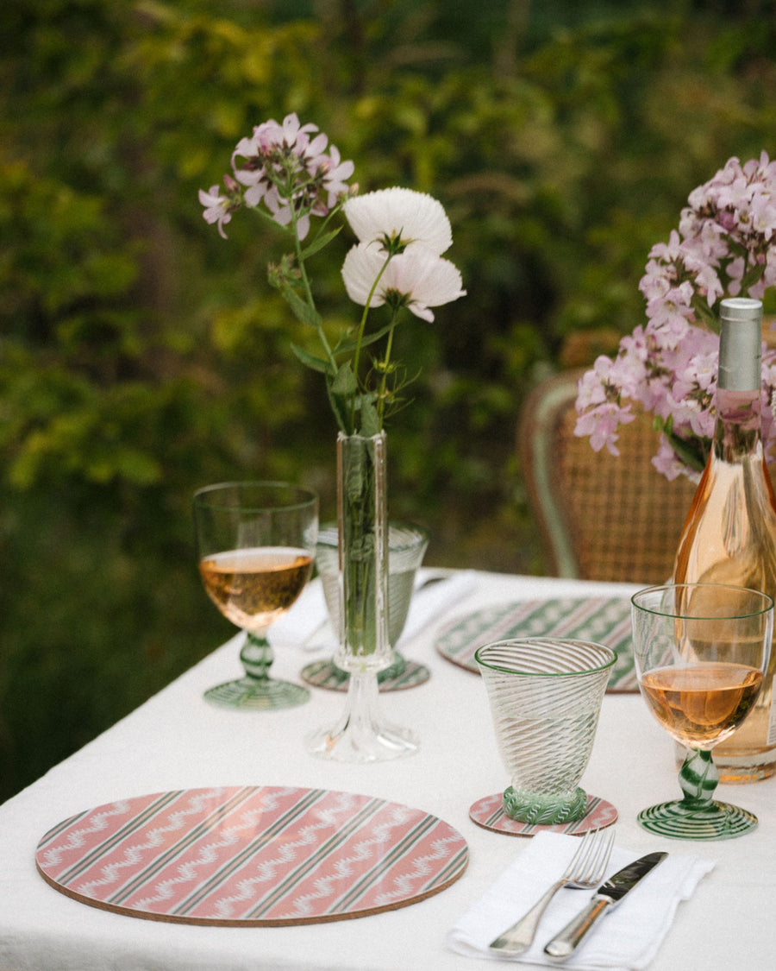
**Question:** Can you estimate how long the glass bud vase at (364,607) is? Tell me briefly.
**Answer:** Maybe 0.24 m.

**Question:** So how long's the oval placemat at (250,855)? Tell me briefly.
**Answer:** It measures roughly 0.28 m.

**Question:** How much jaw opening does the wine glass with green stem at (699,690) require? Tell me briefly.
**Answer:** Close to 0.08 m.

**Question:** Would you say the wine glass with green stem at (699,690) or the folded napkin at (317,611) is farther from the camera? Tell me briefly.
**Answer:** The folded napkin lies farther out.

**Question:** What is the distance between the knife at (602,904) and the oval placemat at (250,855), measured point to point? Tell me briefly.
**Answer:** Estimated: 0.23 m.

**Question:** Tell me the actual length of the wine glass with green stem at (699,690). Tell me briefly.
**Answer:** Around 0.17 m, longest side.

